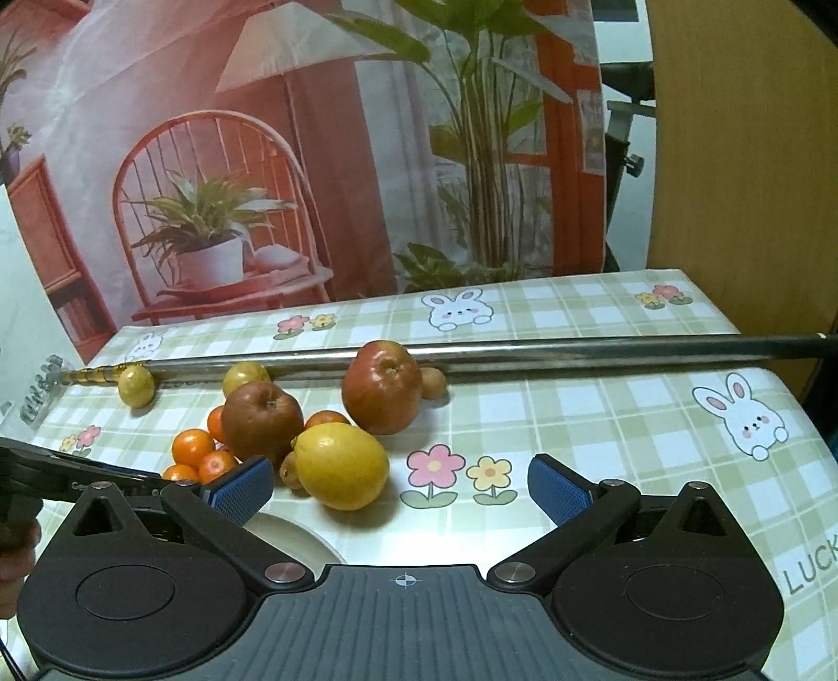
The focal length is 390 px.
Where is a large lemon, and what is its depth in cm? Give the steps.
Position in the image: (341, 464)
Edge pixels: (296, 466), (389, 466)
Apparent size = 389 - 296 = 93 px
Physical size: about 6.1 cm
Depth = focal length * physical size / apparent size = 390 * 6.1 / 93 = 25.6 cm
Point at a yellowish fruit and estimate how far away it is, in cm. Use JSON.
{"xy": [135, 384], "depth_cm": 38.2}
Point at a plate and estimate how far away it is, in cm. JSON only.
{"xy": [280, 533], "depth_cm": 24.0}
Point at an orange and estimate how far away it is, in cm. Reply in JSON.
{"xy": [190, 445], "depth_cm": 29.7}
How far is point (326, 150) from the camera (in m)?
0.561
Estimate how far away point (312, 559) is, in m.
0.232
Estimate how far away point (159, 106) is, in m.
0.476
